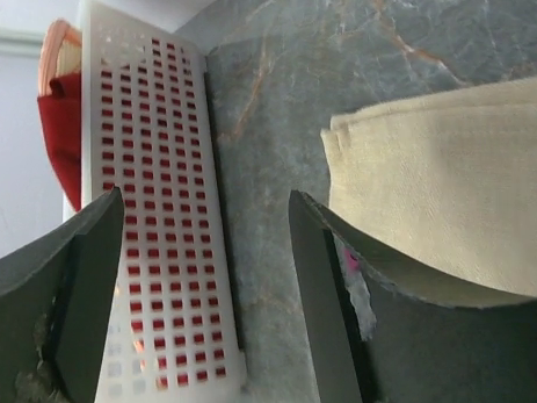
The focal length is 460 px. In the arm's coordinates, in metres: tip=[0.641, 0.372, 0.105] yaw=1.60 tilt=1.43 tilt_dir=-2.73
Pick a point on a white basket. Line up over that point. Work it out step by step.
White basket: at (172, 357)
Going straight down, the gripper lands at: (394, 211)
Offset right in the picture ≈ -0.138 m
Offset up in the picture ≈ -0.068 m
Picture right, in the arm's axes = (cos(yaw), sin(yaw)) = (cos(1.60), sin(1.60)) = (-0.029, 1.000)
Picture up, in the arm's axes = (-sin(yaw), cos(yaw)) = (-1.000, -0.029)
Move = offset right · picture right + offset up · picture up = -0.138 · (-0.029, 1.000) + (-0.068) · (-1.000, -0.029) = (0.072, -0.136) m
Goal = tip + move = (0.641, 0.372) + (0.072, -0.136) = (0.713, 0.236) m
Distance to move = √(0.072² + (-0.136)²) = 0.154 m
Lined up already (within 0.02 m)? 0.154 ≥ 0.02, so no
